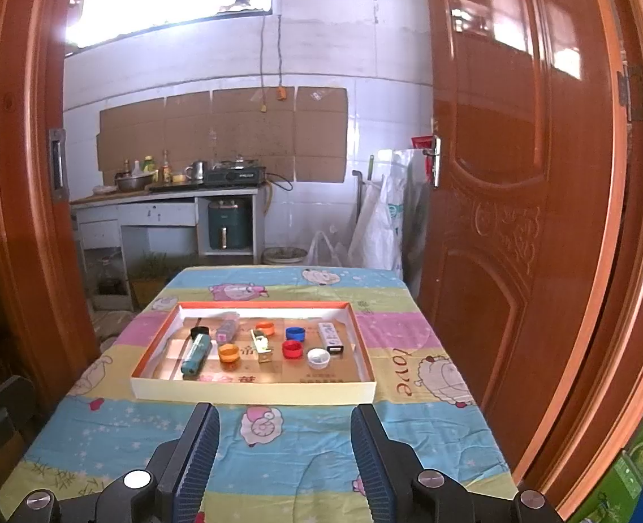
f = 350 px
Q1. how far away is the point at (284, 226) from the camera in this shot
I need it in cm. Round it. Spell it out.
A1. two hundred thirty-four centimetres

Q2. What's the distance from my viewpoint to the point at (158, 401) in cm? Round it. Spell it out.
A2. thirty-seven centimetres

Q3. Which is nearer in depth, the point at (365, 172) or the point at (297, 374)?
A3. the point at (297, 374)

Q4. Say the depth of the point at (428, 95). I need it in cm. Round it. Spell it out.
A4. two hundred eighteen centimetres

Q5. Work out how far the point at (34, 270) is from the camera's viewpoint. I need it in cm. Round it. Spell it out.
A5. thirty-two centimetres

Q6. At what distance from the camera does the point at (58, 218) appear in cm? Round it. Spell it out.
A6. thirty-seven centimetres

